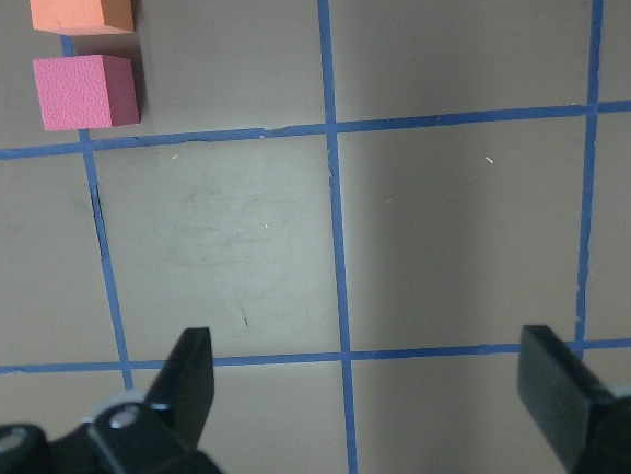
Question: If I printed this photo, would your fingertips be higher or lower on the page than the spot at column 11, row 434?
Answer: higher

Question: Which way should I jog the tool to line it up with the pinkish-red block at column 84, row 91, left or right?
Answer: left

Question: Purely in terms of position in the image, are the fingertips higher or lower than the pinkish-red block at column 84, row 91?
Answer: lower

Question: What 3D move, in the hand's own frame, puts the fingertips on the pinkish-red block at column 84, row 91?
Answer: 22.2 centimetres to the left, 8.0 centimetres up, 28.6 centimetres forward

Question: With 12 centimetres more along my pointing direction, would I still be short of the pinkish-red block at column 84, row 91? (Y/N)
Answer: Y

